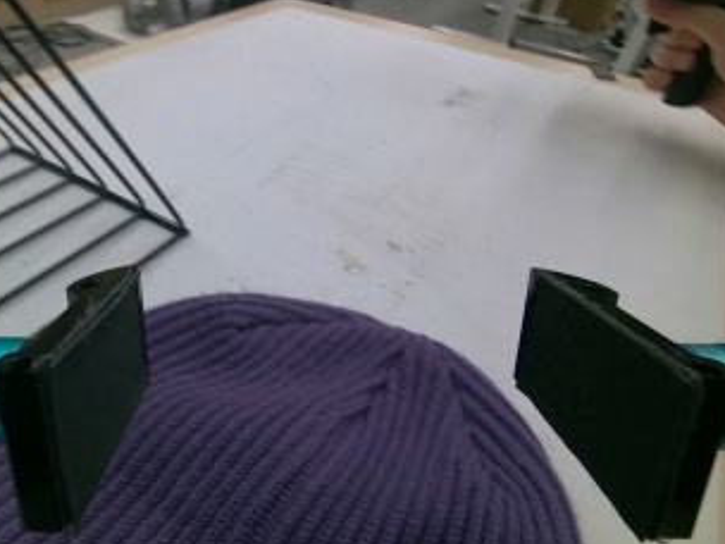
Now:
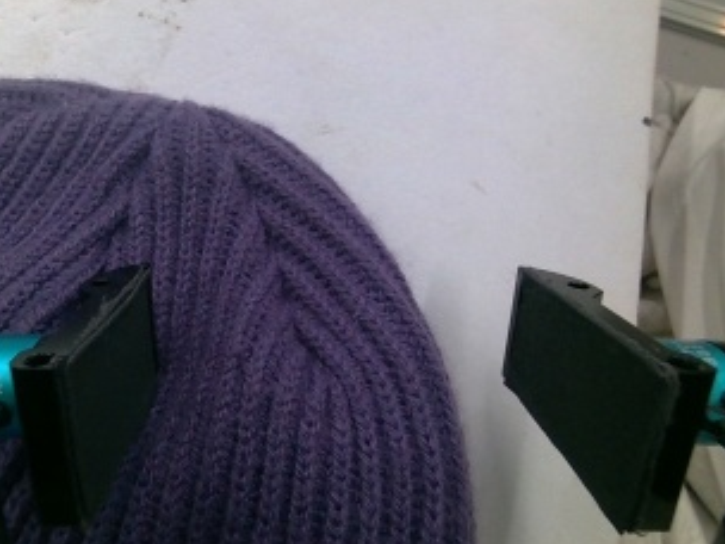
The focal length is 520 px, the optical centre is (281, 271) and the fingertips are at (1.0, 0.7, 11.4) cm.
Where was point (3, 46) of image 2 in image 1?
[305, 287]
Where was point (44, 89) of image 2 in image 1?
[344, 312]
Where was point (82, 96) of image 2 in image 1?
[365, 320]
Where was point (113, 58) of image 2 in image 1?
[365, 305]
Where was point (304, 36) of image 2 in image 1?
[478, 316]
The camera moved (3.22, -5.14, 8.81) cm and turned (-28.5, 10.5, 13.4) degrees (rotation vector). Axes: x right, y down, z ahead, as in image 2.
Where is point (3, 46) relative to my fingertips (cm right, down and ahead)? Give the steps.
In image 1: (305, 287)
Lens distortion: small
With the camera's turn undone = (305, 287) rotated by (28.5, -10.5, -13.4) degrees = (175, 15)
Disparity in x = 175 − 3 = 172 px
Pixels from centre = 175 − 281 = -106 px
Depth = (focal length × move right − pixels from centre × move ahead) / disparity = (520 × 3.22 − (-106) × 8.81) / 172 = (1674.4 − (-933.86)) / 172 = 2608.26 / 172 = 15.2 cm
Right of the camera = (x − centre x) × depth / focal length = (3 − 281) × 15.2 / 520 = -8.1 cm
Down from the camera = (y − centre y) × depth / focal length = (46 − 271) × 15.2 / 520 = -6.6 cm
Offset = (right, down, depth) − fingertips = (-8.1, -6.6, 15.2) − (1.0, 0.7, 11.4) = (-9.1, -7.3, 3.8) cm
Would closing now pinch that exact spot? no
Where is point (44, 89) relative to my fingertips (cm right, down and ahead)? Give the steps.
In image 1: (344, 312)
Lens distortion: small
With the camera's turn undone = (344, 312) rotated by (28.5, -10.5, -13.4) degrees = (224, 36)
Disparity in x = 224 − 44 = 180 px
Pixels from centre = 224 − 281 = -57 px
Depth = (focal length × move right − pixels from centre × move ahead) / disparity = (520 × 3.22 − (-57) × 8.81) / 180 = (1674.4 − (-502.17)) / 180 = 2176.57 / 180 = 12.1 cm
Right of the camera = (x − centre x) × depth / focal length = (44 − 281) × 12.1 / 520 = -5.5 cm
Down from the camera = (y − centre y) × depth / focal length = (89 − 271) × 12.1 / 520 = -4.2 cm
Offset = (right, down, depth) − fingertips = (-5.5, -4.2, 12.1) − (1.0, 0.7, 11.4) = (-6.5, -4.9, 0.7) cm
Would closing now pinch that exact spot? no
